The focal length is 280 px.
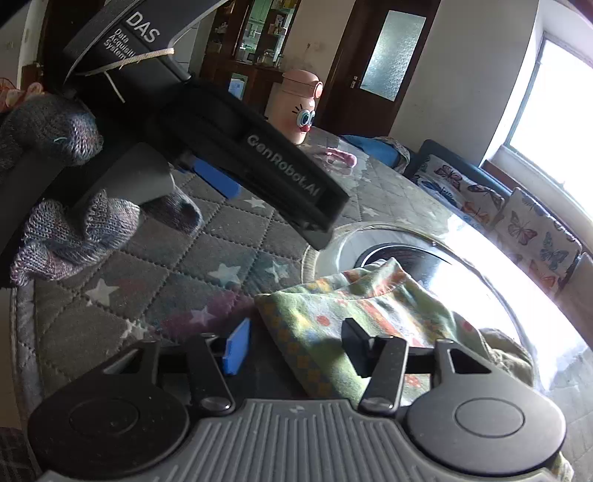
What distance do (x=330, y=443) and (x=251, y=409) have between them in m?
0.019

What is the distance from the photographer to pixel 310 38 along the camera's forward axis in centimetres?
224.6

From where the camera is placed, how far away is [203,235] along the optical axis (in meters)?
0.231

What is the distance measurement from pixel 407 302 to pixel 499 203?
65.19 inches

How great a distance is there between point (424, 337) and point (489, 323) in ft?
0.460

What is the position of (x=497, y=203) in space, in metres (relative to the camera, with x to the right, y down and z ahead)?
(1.246, -0.330, 1.355)

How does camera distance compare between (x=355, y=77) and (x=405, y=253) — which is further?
(x=355, y=77)

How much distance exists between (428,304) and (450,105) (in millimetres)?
2035

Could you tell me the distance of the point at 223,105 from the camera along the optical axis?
89 mm

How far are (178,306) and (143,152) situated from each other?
10.3 cm

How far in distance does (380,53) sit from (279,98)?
2.493 m

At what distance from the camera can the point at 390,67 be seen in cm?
208.6

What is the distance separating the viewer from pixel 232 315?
17.7 cm

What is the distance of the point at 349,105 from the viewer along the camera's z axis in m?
2.443

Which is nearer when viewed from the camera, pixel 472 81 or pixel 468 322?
pixel 468 322

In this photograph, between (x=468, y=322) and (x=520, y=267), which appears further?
(x=520, y=267)

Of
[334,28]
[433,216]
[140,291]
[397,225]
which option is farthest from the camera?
[334,28]

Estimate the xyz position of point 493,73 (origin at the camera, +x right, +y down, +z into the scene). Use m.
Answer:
(1.380, -1.288, 1.224)

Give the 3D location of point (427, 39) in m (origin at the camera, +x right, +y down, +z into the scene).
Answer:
(1.022, -1.700, 1.464)

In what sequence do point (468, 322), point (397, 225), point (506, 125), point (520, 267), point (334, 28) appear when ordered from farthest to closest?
1. point (334, 28)
2. point (506, 125)
3. point (520, 267)
4. point (397, 225)
5. point (468, 322)

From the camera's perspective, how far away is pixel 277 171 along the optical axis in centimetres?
10.1

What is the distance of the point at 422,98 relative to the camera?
1.705 meters

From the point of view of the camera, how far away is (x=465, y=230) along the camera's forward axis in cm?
47.2
